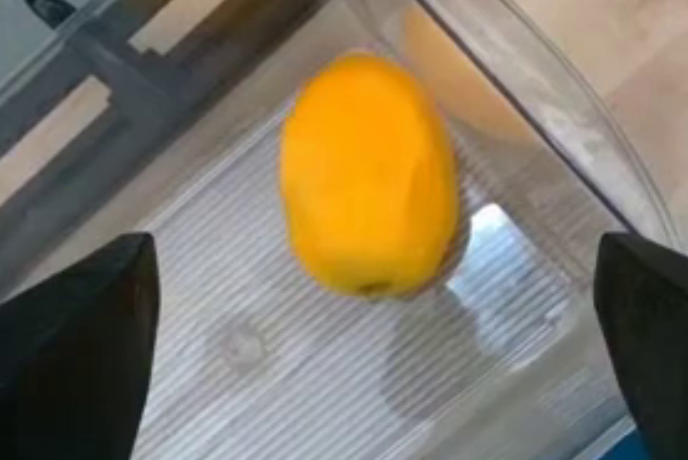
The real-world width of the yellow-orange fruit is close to 53 mm.
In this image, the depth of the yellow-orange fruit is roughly 228 mm.
